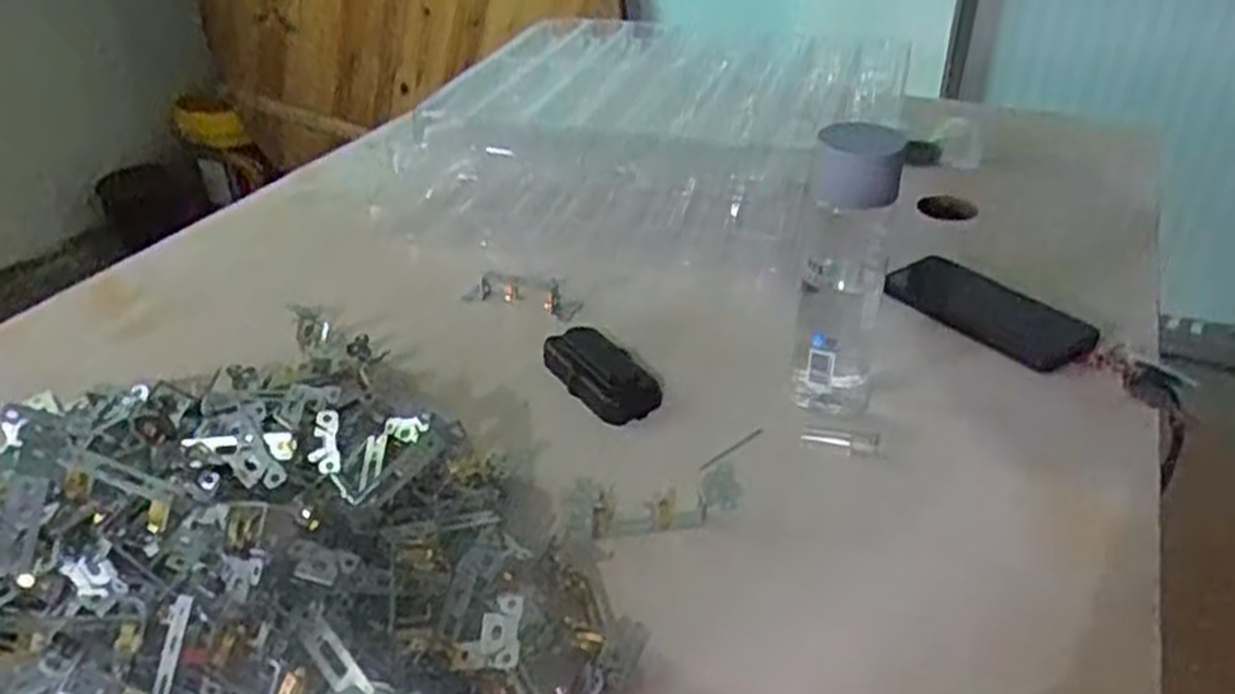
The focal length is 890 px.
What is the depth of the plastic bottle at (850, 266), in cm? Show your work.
Edges: (865, 122), (821, 412)
Physical size ≈ 19.8 cm
Size in pixels = √((865 − 821)² + (412 − 122)²) = 293 px
Distance = focal length × physical size / size in pixels = 890 × 19.8 / 293 = 60.1 cm
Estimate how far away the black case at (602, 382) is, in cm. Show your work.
Edges: (550, 336), (646, 417)
Physical size ≈ 9.5 cm
Size in pixels = √((646 − 550)² + (417 − 336)²) = 126 px
Distance = focal length × physical size / size in pixels = 890 × 9.5 / 126 = 67.1 cm
